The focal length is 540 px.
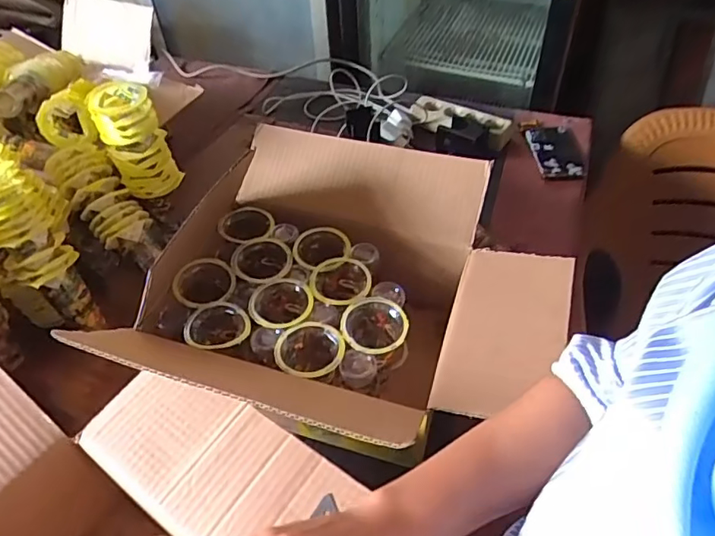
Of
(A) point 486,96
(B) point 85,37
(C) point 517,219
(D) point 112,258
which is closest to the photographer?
(D) point 112,258

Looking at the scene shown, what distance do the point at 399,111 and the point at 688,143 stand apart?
2.000 feet

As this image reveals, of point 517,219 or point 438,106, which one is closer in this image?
point 517,219

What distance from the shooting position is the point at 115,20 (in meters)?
1.019

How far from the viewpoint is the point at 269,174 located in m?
0.739

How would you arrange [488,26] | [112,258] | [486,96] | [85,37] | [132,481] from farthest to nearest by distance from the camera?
[488,26] > [486,96] > [85,37] > [112,258] > [132,481]

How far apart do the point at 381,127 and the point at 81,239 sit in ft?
1.851

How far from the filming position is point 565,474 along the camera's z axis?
276mm

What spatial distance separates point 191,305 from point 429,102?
722mm

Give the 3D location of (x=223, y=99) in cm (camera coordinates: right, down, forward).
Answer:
(-33.2, -41.6, 133.7)

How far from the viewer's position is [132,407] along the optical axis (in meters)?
0.524

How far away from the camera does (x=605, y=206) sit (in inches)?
45.33

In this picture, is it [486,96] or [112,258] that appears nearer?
[112,258]

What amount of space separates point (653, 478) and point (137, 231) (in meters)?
0.696

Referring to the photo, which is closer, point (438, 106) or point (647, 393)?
point (647, 393)

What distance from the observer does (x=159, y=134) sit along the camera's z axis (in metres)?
0.759

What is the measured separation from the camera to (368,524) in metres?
0.297

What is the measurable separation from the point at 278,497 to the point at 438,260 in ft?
1.202

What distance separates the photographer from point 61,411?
679 mm

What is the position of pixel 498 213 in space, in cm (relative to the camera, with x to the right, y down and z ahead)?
(24.4, -9.4, 93.8)

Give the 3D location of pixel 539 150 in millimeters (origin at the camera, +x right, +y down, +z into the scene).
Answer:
(353, -228, 1054)

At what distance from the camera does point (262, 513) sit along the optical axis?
0.451 meters

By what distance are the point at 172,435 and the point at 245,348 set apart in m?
0.126
